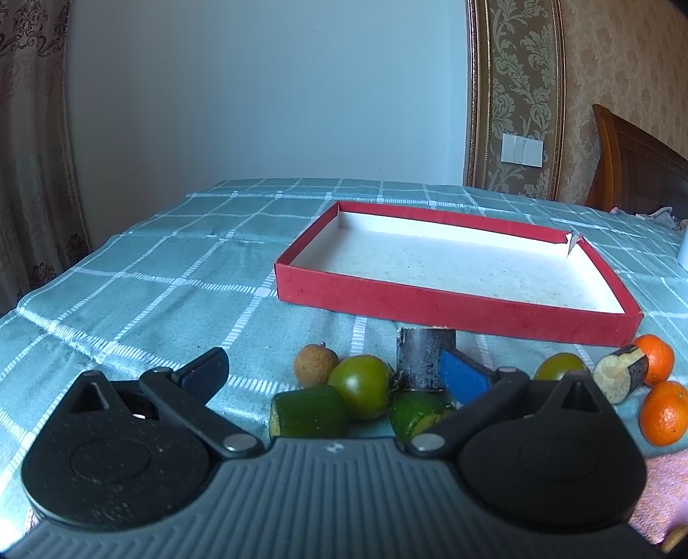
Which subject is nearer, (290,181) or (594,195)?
(290,181)

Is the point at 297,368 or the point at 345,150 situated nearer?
the point at 297,368

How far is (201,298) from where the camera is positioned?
0.855 feet

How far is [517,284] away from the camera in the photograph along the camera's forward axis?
0.279 meters

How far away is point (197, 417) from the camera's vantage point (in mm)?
67

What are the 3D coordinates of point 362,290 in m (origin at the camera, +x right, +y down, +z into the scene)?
(0.019, 0.012, 0.223)

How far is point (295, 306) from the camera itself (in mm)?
252

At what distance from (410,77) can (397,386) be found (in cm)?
87.3

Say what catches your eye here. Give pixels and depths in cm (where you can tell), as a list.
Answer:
- wooden headboard [637,172]
- dark sugarcane stub [424,359]: 15.5 cm
- green tomato [363,385]: 14.6 cm
- shallow red box [456,308]: 20.8 cm
- brown longan [315,363]: 17.0 cm

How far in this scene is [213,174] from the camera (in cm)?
84.9

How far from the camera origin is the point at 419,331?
162 mm

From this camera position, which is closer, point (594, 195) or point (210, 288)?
point (210, 288)

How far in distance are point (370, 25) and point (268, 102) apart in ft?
1.198

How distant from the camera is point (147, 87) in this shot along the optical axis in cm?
70.0

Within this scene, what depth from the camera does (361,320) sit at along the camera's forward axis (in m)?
0.237

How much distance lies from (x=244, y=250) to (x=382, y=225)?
166mm

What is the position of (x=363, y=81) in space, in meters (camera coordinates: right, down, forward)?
(0.079, -0.524, 0.765)

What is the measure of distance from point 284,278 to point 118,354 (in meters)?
0.141
